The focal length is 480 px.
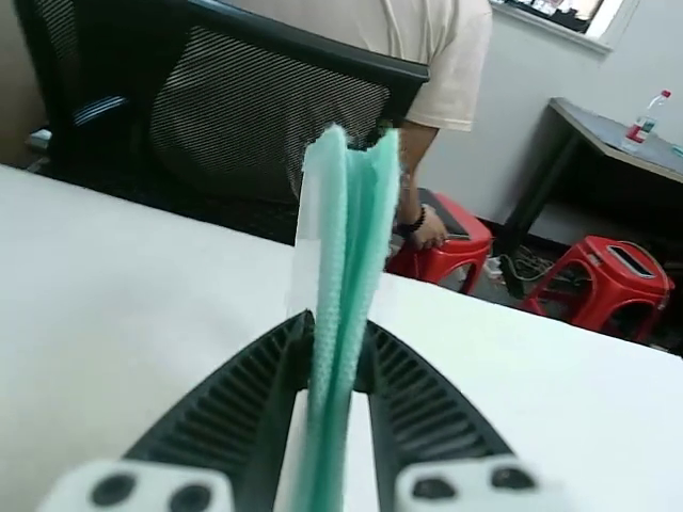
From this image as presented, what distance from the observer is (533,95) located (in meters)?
2.18

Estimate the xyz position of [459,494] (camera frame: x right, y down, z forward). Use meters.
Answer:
(0.016, 0.036, 0.073)

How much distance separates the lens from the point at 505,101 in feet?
7.24

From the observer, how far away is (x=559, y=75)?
2.12m

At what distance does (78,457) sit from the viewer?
0.858ft

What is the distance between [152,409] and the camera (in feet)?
0.97

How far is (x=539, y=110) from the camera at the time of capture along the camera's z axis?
2.21 meters

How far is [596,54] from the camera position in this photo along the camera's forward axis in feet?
6.76

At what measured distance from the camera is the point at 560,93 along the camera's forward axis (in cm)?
215.6

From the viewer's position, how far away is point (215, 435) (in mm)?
89
